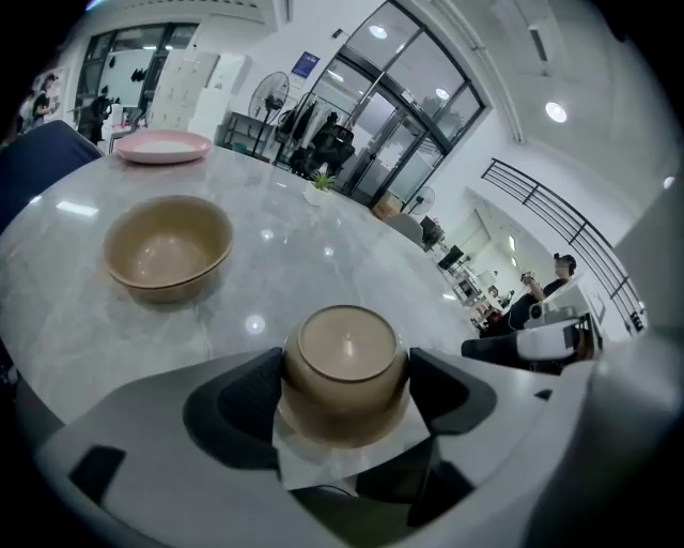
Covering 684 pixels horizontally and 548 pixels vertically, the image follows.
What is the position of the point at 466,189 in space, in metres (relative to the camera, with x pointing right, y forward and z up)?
(3.733, 3.971, 2.560)

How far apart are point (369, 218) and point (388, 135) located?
383.8cm

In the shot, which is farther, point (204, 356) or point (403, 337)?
point (403, 337)

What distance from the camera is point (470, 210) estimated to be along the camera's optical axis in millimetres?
4581

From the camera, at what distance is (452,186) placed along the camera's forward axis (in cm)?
383.9

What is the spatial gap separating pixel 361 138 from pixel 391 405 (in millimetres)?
4125

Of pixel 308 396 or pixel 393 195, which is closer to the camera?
pixel 308 396

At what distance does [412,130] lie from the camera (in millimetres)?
2901

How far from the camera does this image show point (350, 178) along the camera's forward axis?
352.8 centimetres

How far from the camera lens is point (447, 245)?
18.213ft

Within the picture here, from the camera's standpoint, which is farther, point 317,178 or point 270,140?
point 270,140

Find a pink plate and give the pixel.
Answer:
(164, 147)

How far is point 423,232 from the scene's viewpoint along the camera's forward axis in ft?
13.437

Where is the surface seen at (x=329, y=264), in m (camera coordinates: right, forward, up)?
(-0.027, 0.270, 0.013)

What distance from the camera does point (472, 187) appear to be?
3781 mm

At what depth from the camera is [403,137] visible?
3026mm

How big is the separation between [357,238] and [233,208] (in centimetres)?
28.4

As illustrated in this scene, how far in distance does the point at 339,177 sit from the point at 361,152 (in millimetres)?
762
